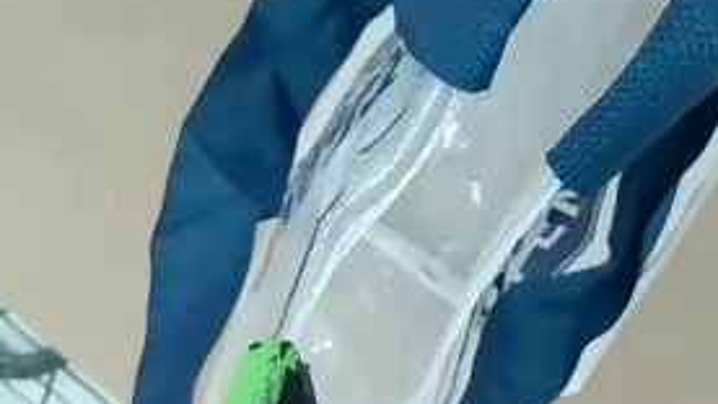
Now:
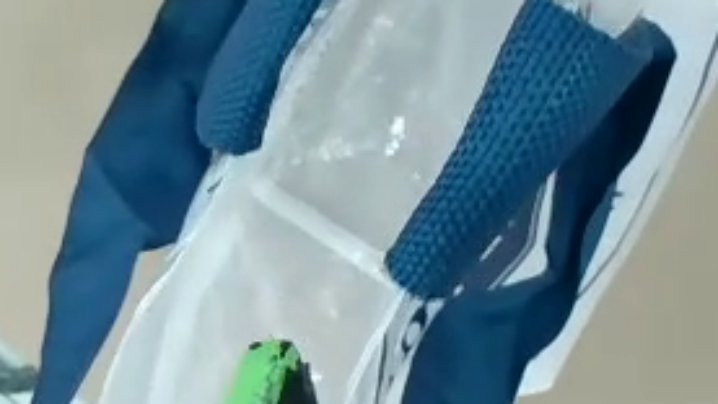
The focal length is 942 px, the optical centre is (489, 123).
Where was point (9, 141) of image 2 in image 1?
[47, 124]
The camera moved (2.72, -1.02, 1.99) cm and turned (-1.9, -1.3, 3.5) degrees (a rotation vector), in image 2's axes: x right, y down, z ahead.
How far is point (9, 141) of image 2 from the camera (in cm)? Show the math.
Match in image 1: (47, 124)
Lens distortion: too large to triangulate
Depth ~ 45.3 cm
